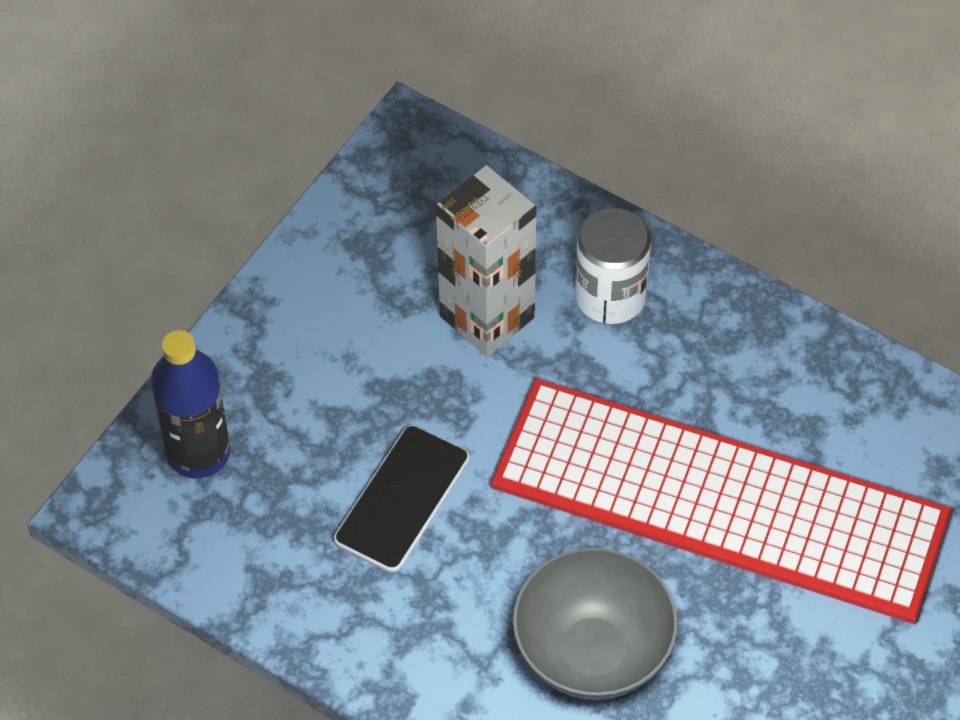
The straight-line distance between the bowl @ 595,623 and the keyboard @ 723,499 is 0.2 m.
The box @ 486,260 lies at a distance from the point at 444,457 of about 0.2 m.
The camera sees the keyboard @ 723,499 at a depth of 2.7 m.
From the lens, the box @ 486,260 is about 2.7 m away.
The distance from the camera to the point at 593,657 is 2.7 m.
From where the picture was taken, the can @ 612,265 is about 2.8 m away.
